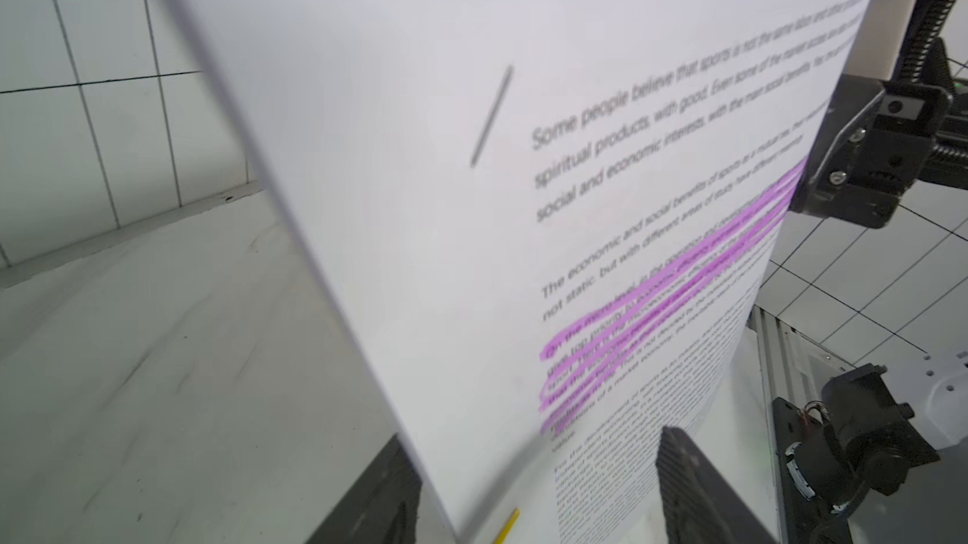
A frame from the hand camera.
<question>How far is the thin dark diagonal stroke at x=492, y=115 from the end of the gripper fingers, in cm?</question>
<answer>7.8</answer>
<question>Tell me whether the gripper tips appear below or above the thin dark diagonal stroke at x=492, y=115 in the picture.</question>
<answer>below</answer>
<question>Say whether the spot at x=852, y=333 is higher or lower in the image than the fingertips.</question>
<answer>higher</answer>
